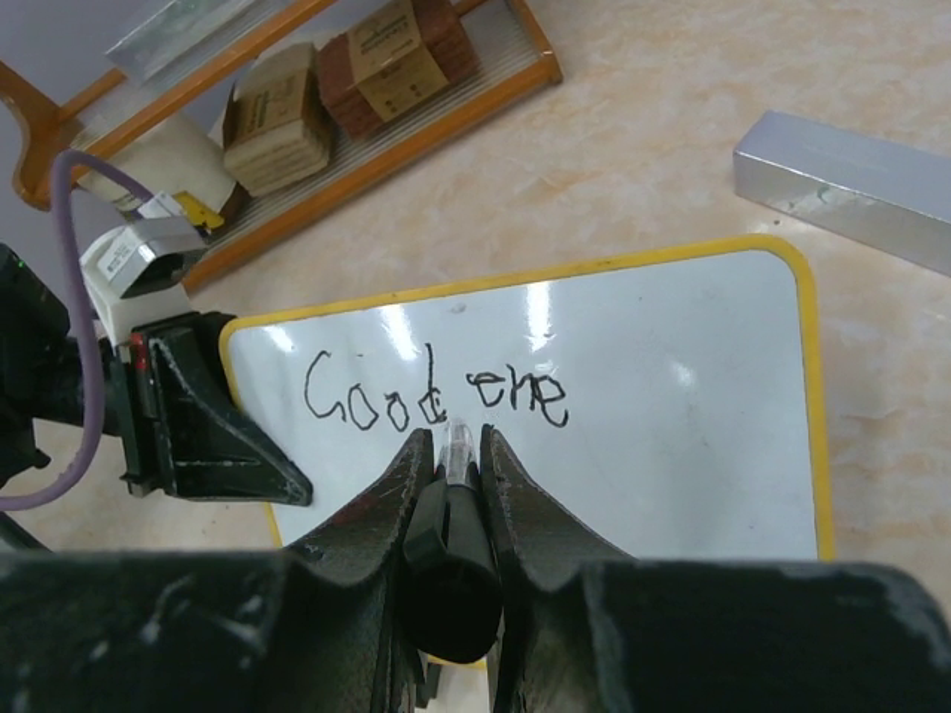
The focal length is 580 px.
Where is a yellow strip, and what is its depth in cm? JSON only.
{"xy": [740, 244], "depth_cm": 22.1}
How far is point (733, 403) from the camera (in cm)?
23.4
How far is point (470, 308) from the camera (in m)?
0.26
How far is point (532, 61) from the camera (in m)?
0.53
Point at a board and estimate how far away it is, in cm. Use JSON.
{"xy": [648, 382], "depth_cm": 24.2}
